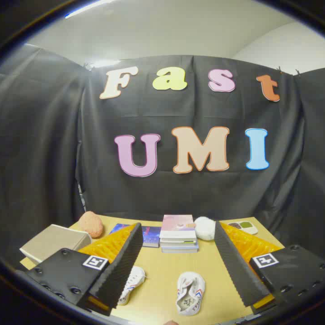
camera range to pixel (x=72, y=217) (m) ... 0.909
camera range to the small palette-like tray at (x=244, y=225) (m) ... 0.656
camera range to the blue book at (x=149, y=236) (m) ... 0.646
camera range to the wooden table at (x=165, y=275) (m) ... 0.391
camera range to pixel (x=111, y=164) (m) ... 1.005
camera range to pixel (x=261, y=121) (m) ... 0.840
